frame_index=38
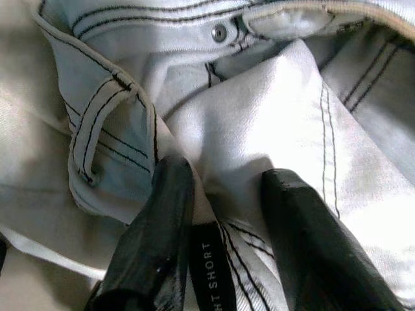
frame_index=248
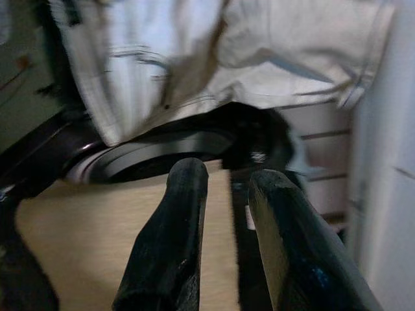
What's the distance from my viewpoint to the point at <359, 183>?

0.349 metres

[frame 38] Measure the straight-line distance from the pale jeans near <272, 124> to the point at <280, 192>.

0.032 metres

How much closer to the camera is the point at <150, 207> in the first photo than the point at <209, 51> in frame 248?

0.266 metres

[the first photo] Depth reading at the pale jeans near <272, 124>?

0.103 metres

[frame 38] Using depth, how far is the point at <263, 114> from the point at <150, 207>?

0.058 metres

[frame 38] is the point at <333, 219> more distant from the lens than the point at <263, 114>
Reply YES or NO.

NO

